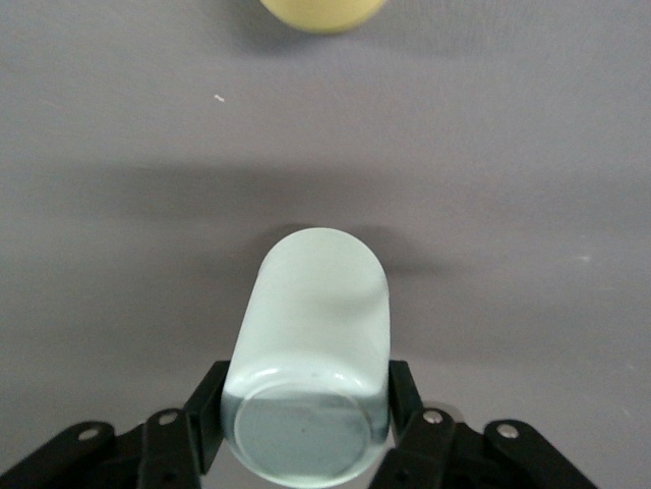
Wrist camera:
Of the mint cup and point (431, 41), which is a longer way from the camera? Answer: Point (431, 41)
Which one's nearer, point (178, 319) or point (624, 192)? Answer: Point (624, 192)
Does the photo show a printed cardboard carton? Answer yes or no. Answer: No
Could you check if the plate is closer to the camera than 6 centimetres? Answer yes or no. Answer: Not in view
